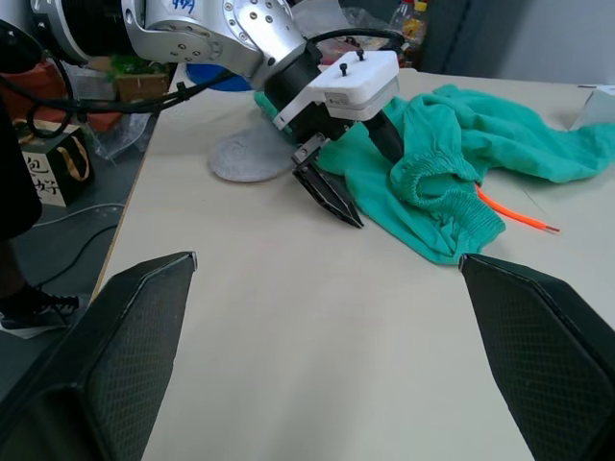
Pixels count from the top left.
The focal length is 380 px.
### Is the gap between the camera and pixel [233, 434] smaller than 0.3 meters?
yes

### Compute the norm of the vector from pixel [254, 332] to pixel [62, 181].
It's about 1.324 meters.

### Please estimate how far pixel [604, 102] lies from pixel [428, 236].
My estimate is 0.390 meters.

